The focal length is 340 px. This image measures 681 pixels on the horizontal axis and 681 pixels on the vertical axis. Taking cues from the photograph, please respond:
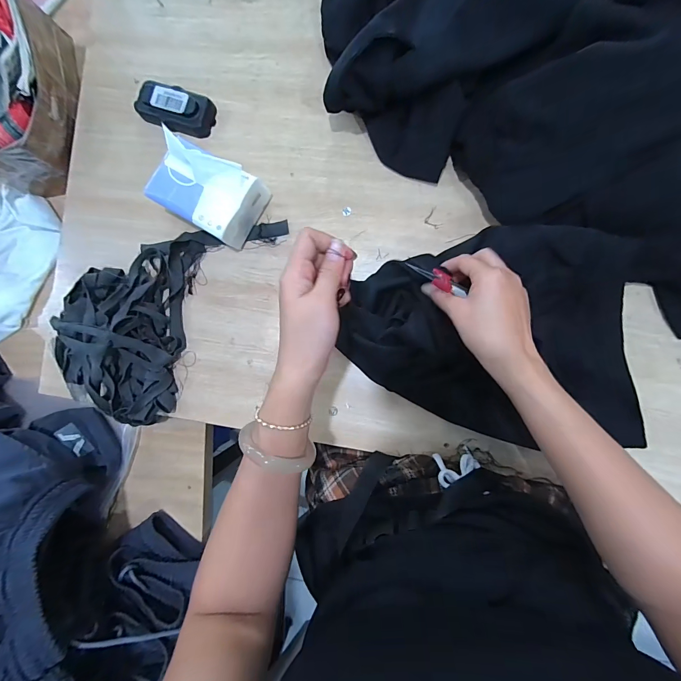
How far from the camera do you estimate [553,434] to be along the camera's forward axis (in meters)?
0.29

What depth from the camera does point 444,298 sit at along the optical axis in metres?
0.35

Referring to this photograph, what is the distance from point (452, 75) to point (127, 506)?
0.70 m

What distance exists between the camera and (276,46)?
1.509 feet

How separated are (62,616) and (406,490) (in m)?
0.41

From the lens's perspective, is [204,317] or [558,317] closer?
[558,317]

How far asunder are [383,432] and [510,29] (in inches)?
17.30

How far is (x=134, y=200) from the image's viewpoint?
19.13 inches

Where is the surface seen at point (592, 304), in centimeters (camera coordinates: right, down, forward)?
(26.8, -3.8, 36.4)

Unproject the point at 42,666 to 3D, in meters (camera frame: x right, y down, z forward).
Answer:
(-0.294, 0.321, 0.336)

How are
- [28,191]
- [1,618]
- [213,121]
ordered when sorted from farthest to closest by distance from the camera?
[28,191], [213,121], [1,618]

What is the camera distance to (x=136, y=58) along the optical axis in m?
0.48

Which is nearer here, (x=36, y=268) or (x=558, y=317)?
(x=558, y=317)

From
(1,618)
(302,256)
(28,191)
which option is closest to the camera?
(302,256)

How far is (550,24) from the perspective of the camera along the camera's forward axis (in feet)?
1.02

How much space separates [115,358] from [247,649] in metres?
0.35

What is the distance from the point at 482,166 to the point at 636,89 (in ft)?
0.43

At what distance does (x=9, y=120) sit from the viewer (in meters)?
0.45

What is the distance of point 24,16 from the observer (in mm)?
450

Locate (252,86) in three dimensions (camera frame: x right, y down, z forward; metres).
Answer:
(-0.119, -0.343, 0.461)

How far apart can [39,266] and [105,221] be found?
16.1cm

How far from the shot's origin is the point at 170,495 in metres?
0.50

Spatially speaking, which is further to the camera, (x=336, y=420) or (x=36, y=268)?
(x=36, y=268)
